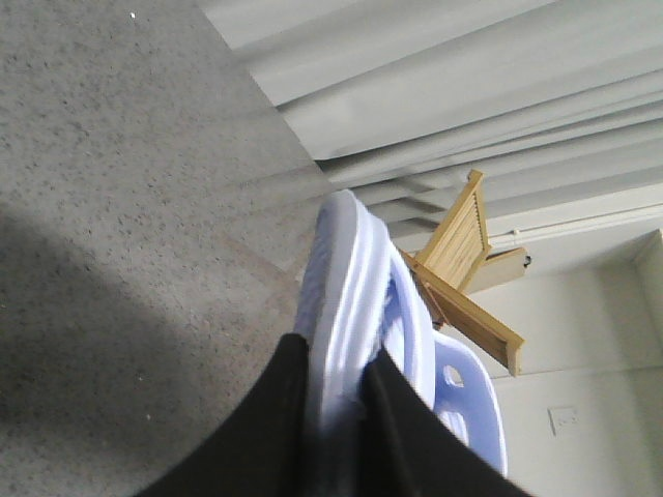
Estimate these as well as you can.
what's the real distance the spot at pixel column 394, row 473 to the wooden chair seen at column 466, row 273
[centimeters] 122.8 centimetres
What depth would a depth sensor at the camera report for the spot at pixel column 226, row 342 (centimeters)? 47.3 centimetres
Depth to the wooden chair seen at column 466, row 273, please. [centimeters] 124.9 centimetres
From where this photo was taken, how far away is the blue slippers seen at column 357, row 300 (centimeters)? 10.7 centimetres
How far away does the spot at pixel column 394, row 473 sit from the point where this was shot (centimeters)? 6.7 centimetres
